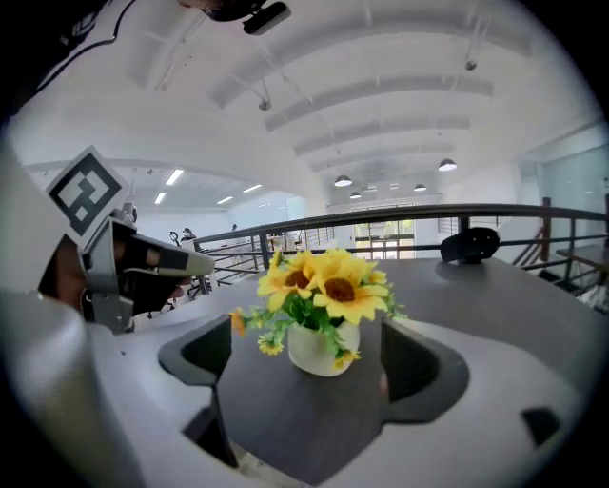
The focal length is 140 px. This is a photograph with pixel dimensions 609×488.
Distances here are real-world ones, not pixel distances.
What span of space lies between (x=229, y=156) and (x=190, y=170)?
80.8 centimetres

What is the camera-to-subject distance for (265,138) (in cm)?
310.1

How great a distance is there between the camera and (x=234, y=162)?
2.394 metres

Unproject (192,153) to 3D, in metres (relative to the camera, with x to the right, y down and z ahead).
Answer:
(-1.725, -1.396, 1.644)

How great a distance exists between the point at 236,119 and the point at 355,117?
2857 millimetres

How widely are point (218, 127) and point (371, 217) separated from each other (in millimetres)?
3050

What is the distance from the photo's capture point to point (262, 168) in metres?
3.130

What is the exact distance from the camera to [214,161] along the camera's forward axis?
200.6 centimetres

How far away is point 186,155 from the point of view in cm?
155.6

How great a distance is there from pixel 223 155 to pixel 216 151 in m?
0.154

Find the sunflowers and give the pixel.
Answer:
(322, 286)

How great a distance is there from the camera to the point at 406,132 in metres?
3.028

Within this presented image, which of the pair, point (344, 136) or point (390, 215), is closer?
point (390, 215)

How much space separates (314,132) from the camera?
3.410m

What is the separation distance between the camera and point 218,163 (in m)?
2.084

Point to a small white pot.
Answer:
(322, 350)

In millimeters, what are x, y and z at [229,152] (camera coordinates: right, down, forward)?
(-1434, -1748, 2269)

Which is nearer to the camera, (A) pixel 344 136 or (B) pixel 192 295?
(B) pixel 192 295
